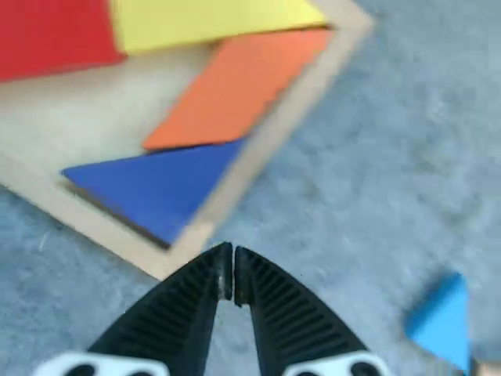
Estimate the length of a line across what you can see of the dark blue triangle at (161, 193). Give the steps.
True size ≈ 3.5 cm
Edge pixels: (153, 151), (171, 243)
Size in the image = sqrt((171 - 153)^2 + (243 - 151)^2) = 94 px
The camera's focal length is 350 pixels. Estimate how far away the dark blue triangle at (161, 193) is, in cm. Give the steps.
Distance = focal length * true size / size in the image = 350 * 3.5 / 94 = 13.0 cm
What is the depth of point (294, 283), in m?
0.10
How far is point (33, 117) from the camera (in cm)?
12.6
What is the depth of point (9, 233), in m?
0.14
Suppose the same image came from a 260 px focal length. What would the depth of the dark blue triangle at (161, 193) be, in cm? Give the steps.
Distance = focal length * true size / size in the image = 260 * 3.5 / 94 = 9.7 cm
